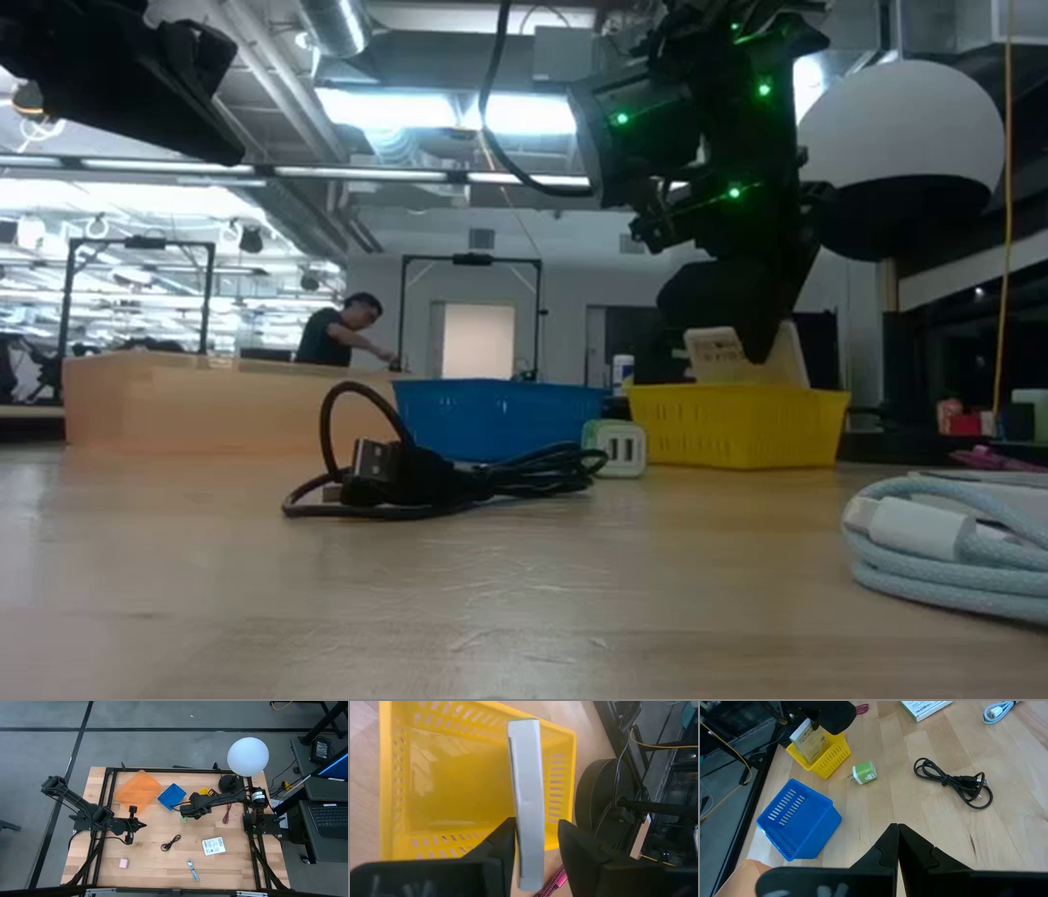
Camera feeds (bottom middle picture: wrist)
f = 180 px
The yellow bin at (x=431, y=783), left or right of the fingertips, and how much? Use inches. 3.5 inches left
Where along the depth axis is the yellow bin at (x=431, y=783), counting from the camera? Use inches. approx. 5.9 inches
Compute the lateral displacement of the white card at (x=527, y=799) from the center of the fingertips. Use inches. 0.3 inches left
